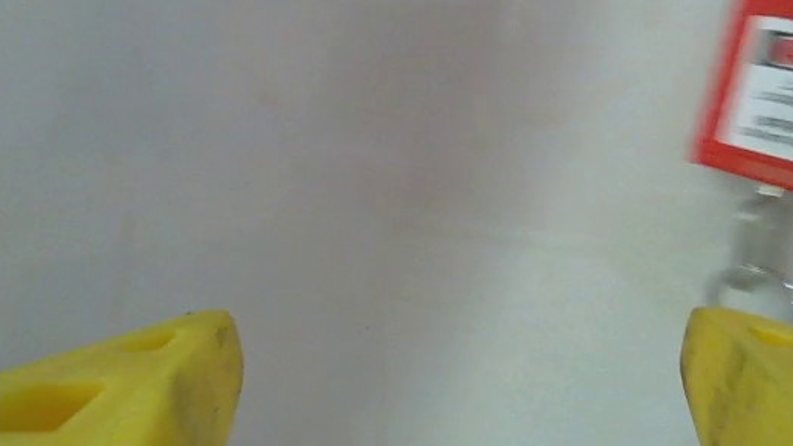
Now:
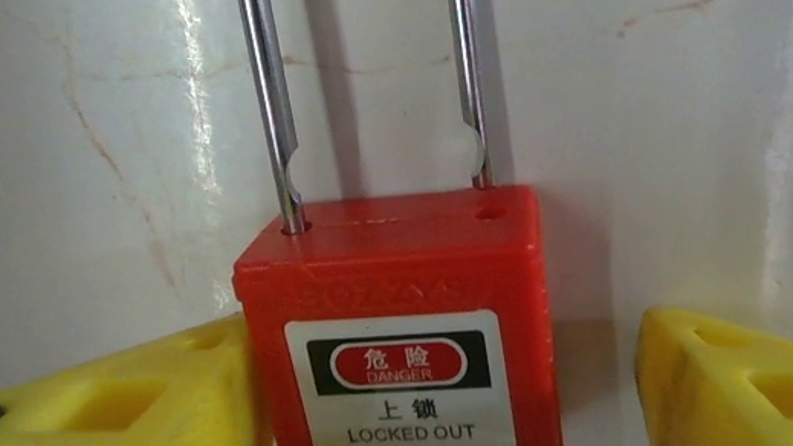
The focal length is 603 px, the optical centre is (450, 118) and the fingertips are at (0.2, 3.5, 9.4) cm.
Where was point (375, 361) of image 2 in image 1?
out of view
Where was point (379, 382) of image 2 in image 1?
out of view
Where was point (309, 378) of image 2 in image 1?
[752, 51]
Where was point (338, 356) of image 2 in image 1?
[778, 43]
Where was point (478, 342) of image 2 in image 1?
out of view
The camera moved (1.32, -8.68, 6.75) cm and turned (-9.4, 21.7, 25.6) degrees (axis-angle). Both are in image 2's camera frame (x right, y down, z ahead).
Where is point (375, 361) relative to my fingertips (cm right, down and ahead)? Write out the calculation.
Match in image 1: out of view, so can't triangulate
Depth ≈ 7.6 cm
Right of the camera = (x − centre x) × depth ÷ focal length = (375 − 450) × 7.6 ÷ 603 = -0.9 cm
Down from the camera = (y − centre y) × depth ÷ focal length = (361 − 118) × 7.6 ÷ 603 = 3.1 cm
Offset = (right, down, depth) − fingertips = (-0.9, 3.1, 7.6) − (0.2, 3.5, 9.4) = (-1.1, -0.4, -1.8) cm
Between the fingers? maybe
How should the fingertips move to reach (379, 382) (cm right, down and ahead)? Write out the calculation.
Match in image 1: out of view, so can't triangulate
Depth ≈ 7.7 cm
Right of the camera = (x − centre x) × depth ÷ focal length = (379 − 450) × 7.7 ÷ 603 = -0.9 cm
Down from the camera = (y − centre y) × depth ÷ focal length = (382 − 118) × 7.7 ÷ 603 = 3.4 cm
Offset = (right, down, depth) − fingertips = (-0.9, 3.4, 7.7) − (0.2, 3.5, 9.4) = (-1.1, -0.1, -1.7) cm
Between the fingers? yes
